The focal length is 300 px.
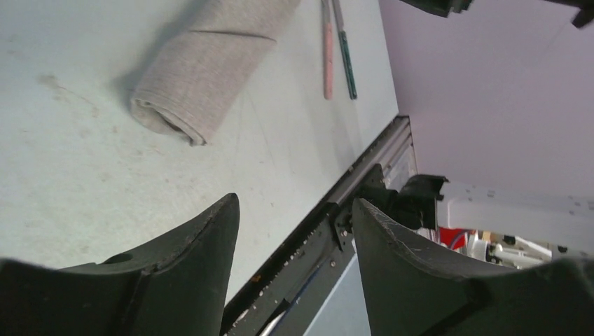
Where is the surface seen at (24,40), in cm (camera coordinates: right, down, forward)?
(-18.5, -8.7, 20.2)

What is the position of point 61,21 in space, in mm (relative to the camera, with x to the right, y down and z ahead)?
(-172, -107, 217)

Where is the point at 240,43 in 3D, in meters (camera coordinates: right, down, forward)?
(-0.060, -0.130, 0.310)

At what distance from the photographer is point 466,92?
0.656m

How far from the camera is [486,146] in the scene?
2.255 feet

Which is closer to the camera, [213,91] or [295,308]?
[213,91]

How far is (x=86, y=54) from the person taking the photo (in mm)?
229

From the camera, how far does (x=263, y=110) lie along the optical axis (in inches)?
14.78

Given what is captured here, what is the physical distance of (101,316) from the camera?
51mm

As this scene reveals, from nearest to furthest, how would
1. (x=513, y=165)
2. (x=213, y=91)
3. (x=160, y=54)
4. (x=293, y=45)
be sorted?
(x=160, y=54) → (x=213, y=91) → (x=293, y=45) → (x=513, y=165)

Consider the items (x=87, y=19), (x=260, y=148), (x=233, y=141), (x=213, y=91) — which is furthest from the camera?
(x=260, y=148)

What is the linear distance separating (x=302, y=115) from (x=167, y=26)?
0.210 m

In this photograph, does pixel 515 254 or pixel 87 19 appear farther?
pixel 515 254

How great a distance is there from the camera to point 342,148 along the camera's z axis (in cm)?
52.2

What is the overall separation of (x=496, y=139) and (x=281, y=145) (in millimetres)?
538

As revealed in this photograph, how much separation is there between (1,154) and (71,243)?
2.98 inches

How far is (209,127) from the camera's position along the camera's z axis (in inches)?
11.16

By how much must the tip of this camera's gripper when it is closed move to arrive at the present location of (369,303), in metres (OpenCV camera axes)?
(0.029, 0.033, -0.035)

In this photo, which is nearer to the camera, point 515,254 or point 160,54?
point 160,54

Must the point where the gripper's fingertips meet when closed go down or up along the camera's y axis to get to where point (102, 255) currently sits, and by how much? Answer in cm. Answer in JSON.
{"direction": "down", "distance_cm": 5.2}

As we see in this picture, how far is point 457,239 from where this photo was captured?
3.238ft

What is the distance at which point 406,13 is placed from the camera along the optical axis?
0.640m

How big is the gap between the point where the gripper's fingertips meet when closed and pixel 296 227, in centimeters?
29.5

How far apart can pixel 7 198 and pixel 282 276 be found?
0.984 feet

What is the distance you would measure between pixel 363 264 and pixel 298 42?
0.370 meters

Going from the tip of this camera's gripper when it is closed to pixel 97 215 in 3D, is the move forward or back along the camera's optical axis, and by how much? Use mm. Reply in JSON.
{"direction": "forward", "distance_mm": 88}

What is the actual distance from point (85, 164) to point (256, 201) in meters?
0.184
